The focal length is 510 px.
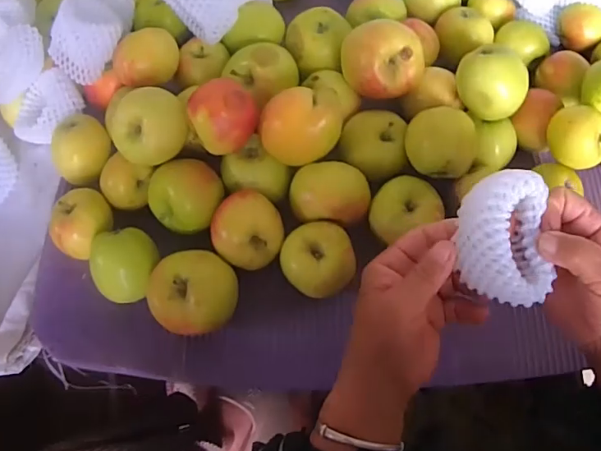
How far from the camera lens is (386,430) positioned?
0.311 m

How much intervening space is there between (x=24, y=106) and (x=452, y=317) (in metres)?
0.475

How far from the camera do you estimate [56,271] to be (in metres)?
0.456

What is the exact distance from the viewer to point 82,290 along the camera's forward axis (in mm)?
446

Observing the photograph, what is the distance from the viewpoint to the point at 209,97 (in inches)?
15.44

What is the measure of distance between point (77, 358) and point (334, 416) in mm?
241

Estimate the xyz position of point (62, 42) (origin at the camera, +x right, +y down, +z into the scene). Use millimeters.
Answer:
(-245, -171, 439)

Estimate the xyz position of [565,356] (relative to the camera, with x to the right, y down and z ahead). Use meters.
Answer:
(0.231, 0.123, 0.396)

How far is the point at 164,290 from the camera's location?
0.384m

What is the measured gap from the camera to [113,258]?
1.321ft

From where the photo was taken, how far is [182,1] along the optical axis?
1.437ft

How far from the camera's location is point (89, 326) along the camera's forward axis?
16.80 inches

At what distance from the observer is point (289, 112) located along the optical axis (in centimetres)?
40.1

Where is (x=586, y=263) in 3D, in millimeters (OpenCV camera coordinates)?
(172, 27, 272)
